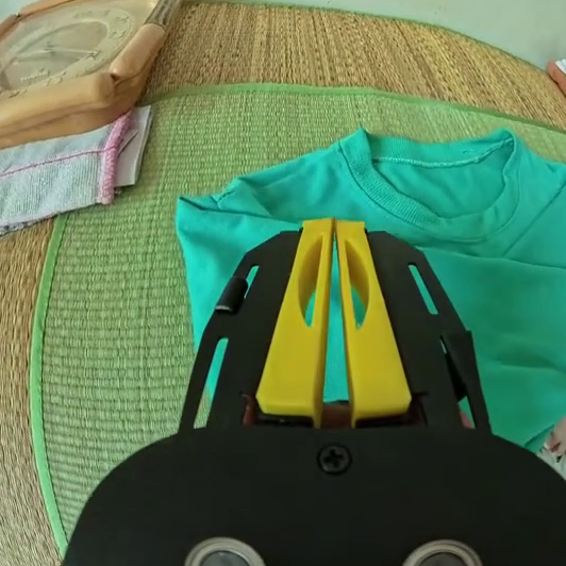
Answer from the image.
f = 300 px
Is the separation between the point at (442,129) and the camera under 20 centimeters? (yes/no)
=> no
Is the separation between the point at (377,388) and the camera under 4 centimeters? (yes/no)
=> no
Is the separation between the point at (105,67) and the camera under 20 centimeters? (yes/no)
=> no
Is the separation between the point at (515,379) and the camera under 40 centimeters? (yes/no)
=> yes
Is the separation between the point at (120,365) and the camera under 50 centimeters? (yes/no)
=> yes
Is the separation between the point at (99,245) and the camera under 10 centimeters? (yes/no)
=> no
